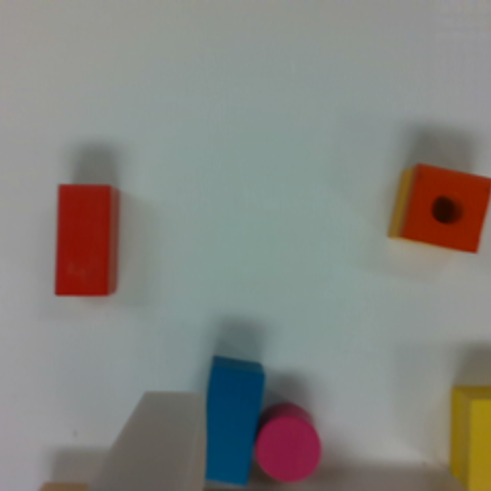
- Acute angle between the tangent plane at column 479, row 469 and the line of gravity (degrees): 89 degrees
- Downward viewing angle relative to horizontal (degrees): 89 degrees
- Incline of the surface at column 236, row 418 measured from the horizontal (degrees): 0 degrees
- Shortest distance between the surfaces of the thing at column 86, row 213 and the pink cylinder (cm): 10.5 cm
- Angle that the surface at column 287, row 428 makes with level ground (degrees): 2 degrees
